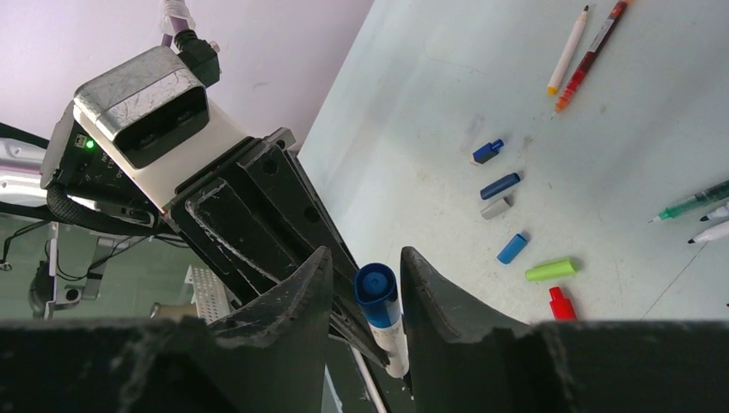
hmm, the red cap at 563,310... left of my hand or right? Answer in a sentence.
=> The red cap at 563,310 lies to the gripper's right.
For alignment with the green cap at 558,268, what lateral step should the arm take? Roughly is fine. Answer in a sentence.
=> The lateral move that lines the hand up with the green cap at 558,268 is 16 cm right.
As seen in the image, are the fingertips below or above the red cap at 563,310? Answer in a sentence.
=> In the image, the fingertips are above the red cap at 563,310.
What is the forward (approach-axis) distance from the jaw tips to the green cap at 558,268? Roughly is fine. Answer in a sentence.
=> The approach depth from the fingertips to the green cap at 558,268 is about 7 cm.
